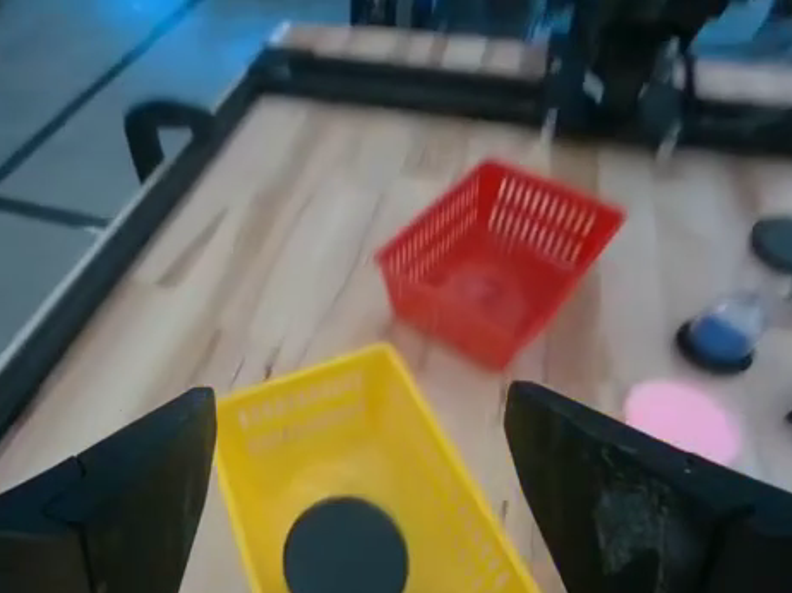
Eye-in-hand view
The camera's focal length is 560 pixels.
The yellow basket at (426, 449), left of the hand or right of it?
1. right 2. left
1
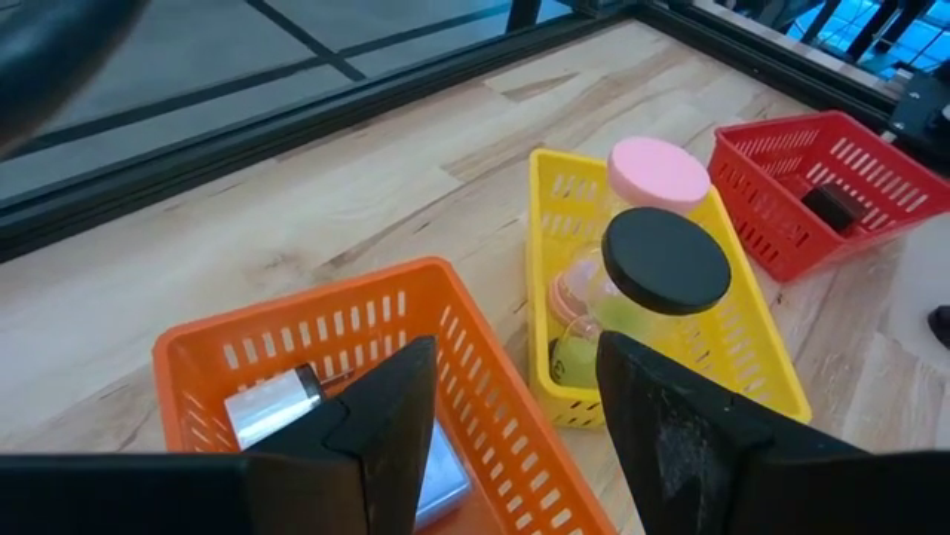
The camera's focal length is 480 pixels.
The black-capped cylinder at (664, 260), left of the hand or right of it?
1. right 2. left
1
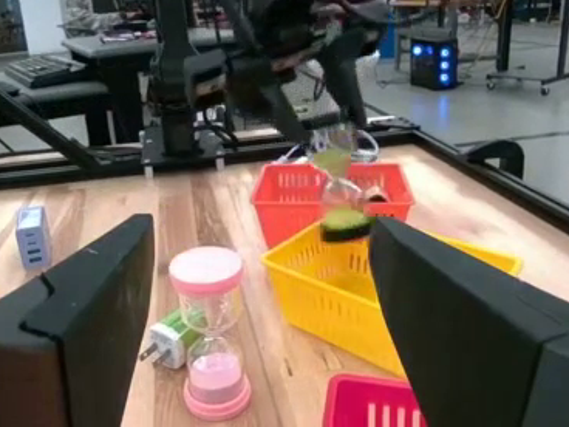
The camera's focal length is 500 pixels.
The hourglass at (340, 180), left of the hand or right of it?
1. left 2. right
2
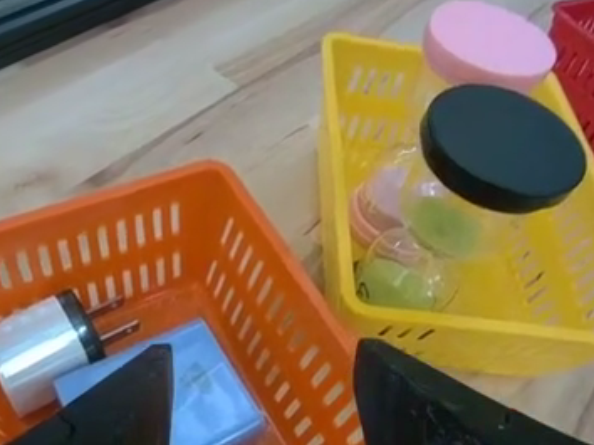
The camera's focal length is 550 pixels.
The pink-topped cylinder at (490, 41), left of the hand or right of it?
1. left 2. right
2
